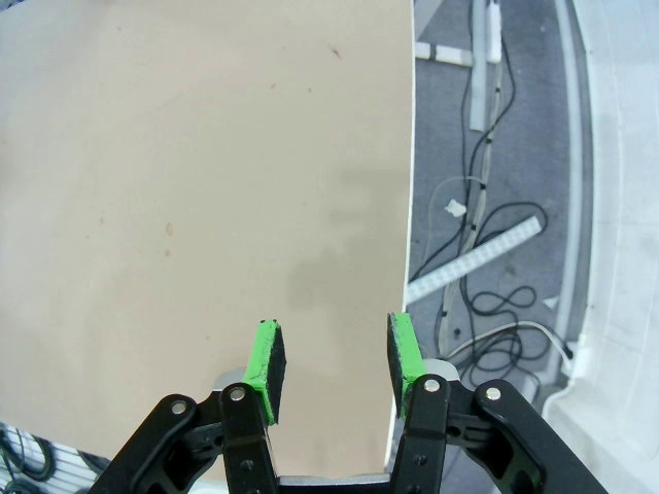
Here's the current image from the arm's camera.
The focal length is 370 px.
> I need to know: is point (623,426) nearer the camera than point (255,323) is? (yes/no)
no
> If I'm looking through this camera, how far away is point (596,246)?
1.18 meters
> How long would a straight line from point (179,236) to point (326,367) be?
0.19 meters
